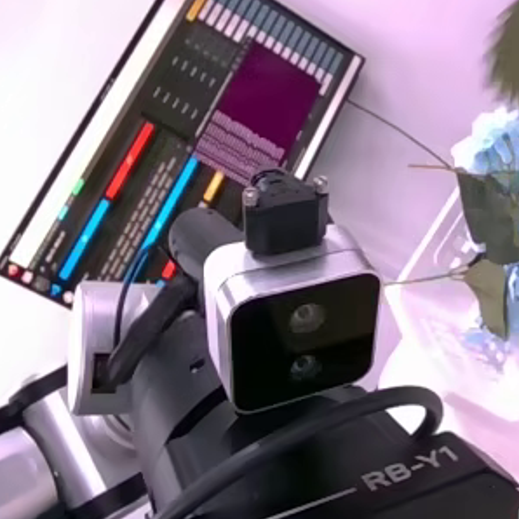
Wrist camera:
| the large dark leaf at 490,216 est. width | 5.4 cm |
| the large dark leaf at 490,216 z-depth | 70.7 cm |
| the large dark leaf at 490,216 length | 9.3 cm |
